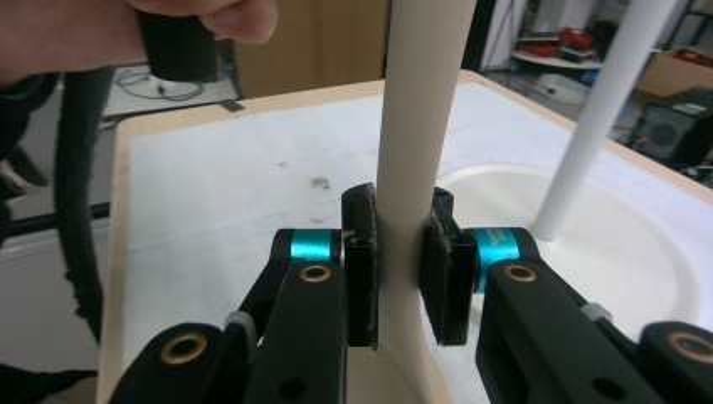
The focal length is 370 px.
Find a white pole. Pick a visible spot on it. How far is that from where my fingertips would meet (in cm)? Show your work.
Where the fingertips would meet: at (384, 223), depth ≈ 11.2 cm
White pole: at (614, 96), depth ≈ 21.7 cm
Ahead = object depth − fingertip depth = 21.7 − 11.2 = 10.5 cm
Right of the fingertips ≈ 14.6 cm
Down from the fingertips ≈ -6.9 cm
Total distance = √(ahead² + right² + down²) = √(10.5² + 14.6² + (-6.9)²) = 19.3 cm
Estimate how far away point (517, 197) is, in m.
0.333
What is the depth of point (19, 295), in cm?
100.6
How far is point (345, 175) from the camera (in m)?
0.372
